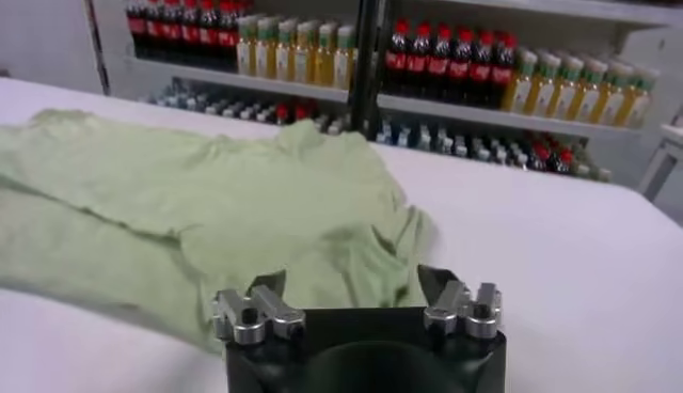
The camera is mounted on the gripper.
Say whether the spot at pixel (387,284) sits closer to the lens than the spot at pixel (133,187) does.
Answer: yes
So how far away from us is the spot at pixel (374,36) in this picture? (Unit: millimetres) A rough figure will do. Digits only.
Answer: 1102
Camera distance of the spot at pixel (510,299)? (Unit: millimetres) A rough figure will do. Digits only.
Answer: 306
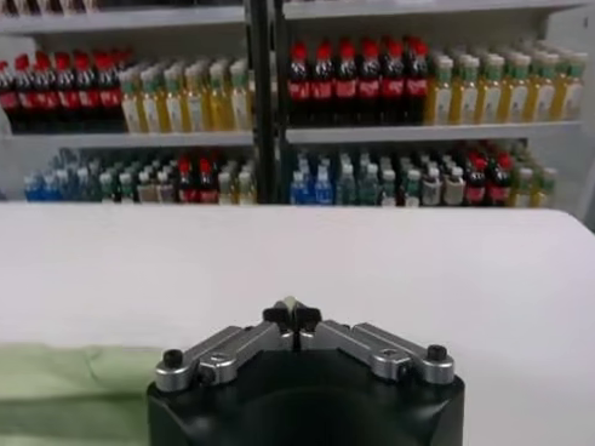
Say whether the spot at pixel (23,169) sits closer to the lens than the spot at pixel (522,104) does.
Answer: no
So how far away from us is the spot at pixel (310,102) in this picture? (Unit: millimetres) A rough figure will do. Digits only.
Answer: 1264
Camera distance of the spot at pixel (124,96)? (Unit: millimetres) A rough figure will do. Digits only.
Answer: 1277
